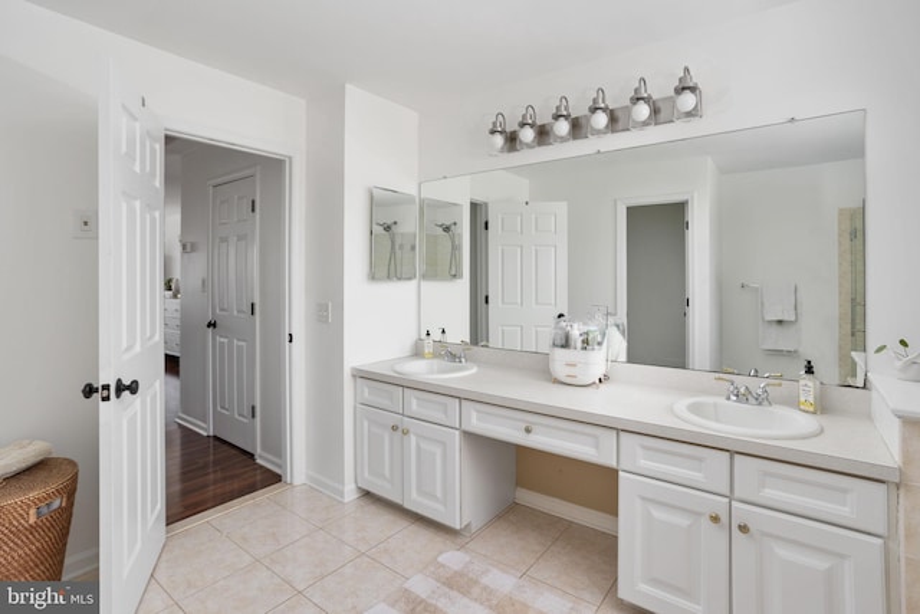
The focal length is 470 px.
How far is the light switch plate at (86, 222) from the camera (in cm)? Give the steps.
Edge pixels: (85, 209), (85, 238)
Real span ≈ 12.6 cm
Span in the image = 238 − 209 = 29 px
Depth = focal length × real span / span in the image = 470 × 12.6 / 29 = 204.2 cm
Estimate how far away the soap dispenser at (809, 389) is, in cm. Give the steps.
Edge pixels: (809, 359), (809, 413)
Real span ≈ 20.3 cm
Span in the image = 413 − 359 = 54 px
Depth = focal length × real span / span in the image = 470 × 20.3 / 54 = 176.7 cm
